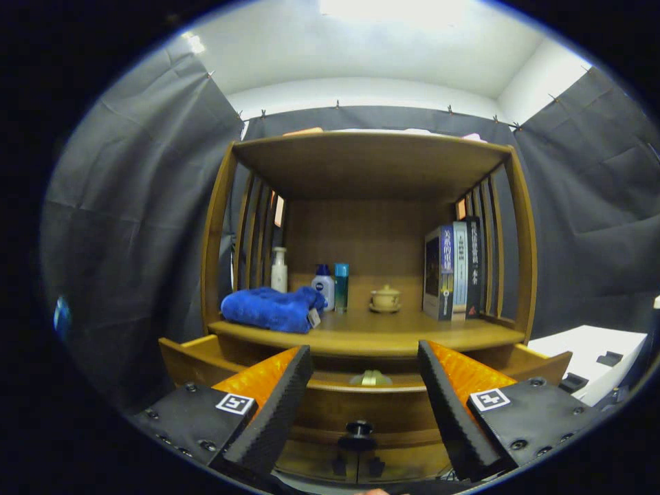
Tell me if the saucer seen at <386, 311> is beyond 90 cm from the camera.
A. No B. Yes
A

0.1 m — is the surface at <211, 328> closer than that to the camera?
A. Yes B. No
B

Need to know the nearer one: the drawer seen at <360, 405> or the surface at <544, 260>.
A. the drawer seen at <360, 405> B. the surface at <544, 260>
A

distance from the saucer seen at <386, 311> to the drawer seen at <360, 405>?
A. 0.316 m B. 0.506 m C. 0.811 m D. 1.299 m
A

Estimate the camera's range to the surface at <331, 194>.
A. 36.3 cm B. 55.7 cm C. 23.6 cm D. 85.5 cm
B

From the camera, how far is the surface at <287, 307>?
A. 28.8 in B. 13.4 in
B

